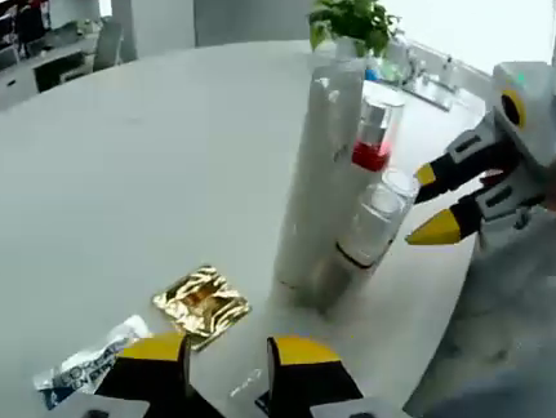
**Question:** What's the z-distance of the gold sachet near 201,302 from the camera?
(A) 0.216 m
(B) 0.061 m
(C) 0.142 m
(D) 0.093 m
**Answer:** A

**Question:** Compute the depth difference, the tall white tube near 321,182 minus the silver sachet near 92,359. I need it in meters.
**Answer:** -0.022 m.

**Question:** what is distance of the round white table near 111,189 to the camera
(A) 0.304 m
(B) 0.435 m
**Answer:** A

